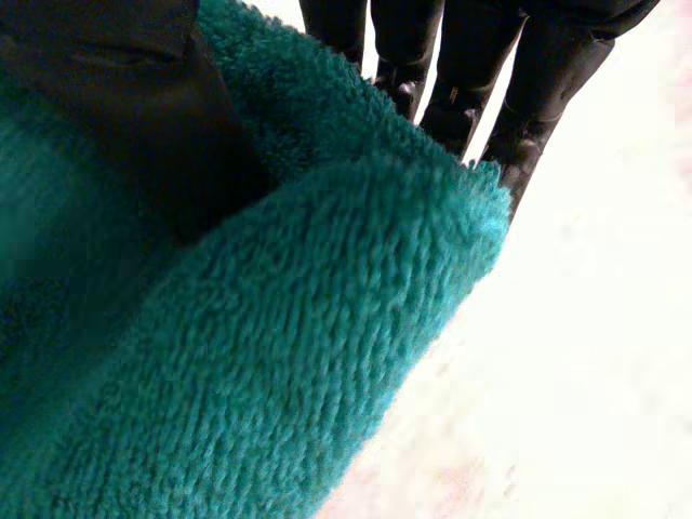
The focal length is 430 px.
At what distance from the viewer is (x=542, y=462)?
0.54 m

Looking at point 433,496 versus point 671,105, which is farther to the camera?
point 671,105

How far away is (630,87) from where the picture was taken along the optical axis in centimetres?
66.8

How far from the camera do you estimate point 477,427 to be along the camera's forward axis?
1.717 ft

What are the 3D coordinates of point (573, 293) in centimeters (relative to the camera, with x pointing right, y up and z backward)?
(32.4, -5.3, -59.4)

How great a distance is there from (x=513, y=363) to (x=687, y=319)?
33.3 centimetres

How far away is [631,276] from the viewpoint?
0.63 metres

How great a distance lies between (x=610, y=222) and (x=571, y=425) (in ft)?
0.98

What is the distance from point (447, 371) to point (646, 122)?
524 millimetres

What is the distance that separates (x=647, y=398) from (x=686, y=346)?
0.378 feet

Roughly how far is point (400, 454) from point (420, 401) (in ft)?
0.21

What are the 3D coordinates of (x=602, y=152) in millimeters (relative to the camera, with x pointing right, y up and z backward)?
(393, 156, -638)

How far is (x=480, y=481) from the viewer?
514mm

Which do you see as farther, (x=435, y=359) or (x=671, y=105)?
(x=671, y=105)

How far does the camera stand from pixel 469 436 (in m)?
0.52

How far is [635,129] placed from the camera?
2.177 feet

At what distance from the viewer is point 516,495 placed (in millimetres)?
526

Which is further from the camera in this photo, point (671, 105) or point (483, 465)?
point (671, 105)

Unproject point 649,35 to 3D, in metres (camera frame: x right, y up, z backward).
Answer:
(0.496, 0.357, -0.682)

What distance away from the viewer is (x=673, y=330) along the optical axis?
644 millimetres

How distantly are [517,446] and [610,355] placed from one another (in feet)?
0.65
